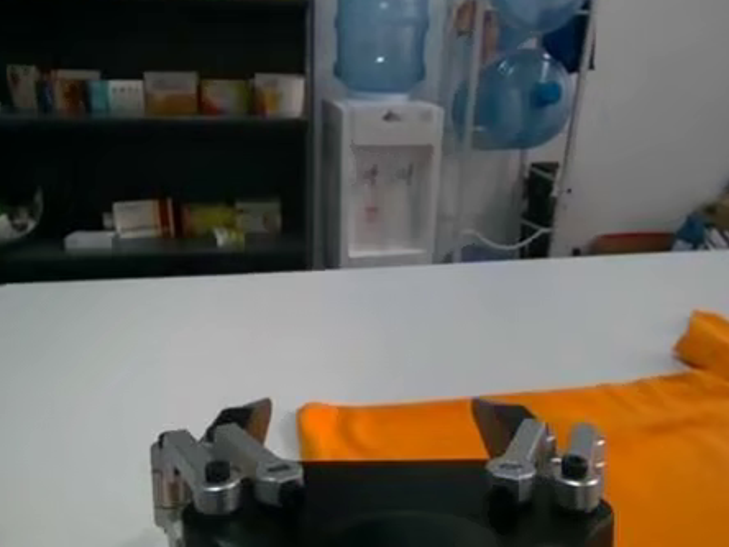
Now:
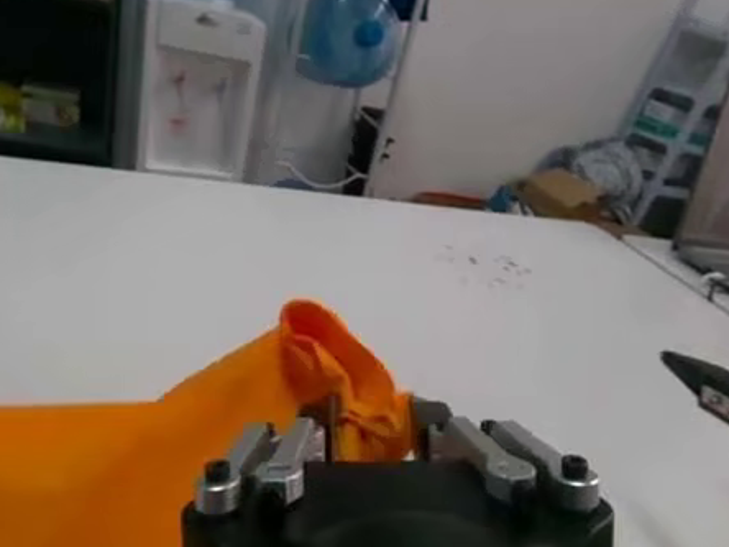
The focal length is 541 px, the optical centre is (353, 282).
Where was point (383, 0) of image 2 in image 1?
[546, 58]
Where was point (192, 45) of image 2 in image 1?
[382, 140]
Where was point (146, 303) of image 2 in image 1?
[545, 381]
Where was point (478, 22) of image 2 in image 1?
[637, 57]
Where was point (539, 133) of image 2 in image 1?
[722, 153]
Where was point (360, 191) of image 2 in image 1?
[544, 245]
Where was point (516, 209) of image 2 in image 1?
[714, 236]
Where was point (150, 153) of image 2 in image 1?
[350, 242]
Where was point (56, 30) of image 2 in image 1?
[258, 152]
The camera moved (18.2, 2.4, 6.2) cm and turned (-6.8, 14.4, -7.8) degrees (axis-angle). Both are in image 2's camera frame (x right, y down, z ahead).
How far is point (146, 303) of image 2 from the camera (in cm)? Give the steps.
Match in image 1: (545, 381)
Lens distortion: small
Corrected for the turn = (545, 381) rotated by (6.8, -14.4, 7.8) degrees = (390, 327)
Disparity in x = 390 − 146 = 244 px
Pixels from centre = 390 − 353 = 37 px
Depth = (focal length × move right − pixels from centre × move ahead) ÷ disparity = (541 × 18.2 − 37 × 6.2) ÷ 244 = (9846.2 − 229.4) ÷ 244 = 9616.8 ÷ 244 = 39.4 cm
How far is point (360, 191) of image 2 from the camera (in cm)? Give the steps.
Match in image 1: (544, 245)
Lens distortion: small
Corrected for the turn = (544, 245) rotated by (6.8, -14.4, 7.8) degrees = (410, 200)
Disparity in x = 410 − 360 = 50 px
Pixels from centre = 410 − 353 = 57 px
Depth = (focal length × move right − pixels from centre × move ahead) ÷ disparity = (541 × 18.2 − 57 × 6.2) ÷ 50 = (9846.2 − 353.4) ÷ 50 = 9492.8 ÷ 50 = 189.9 cm
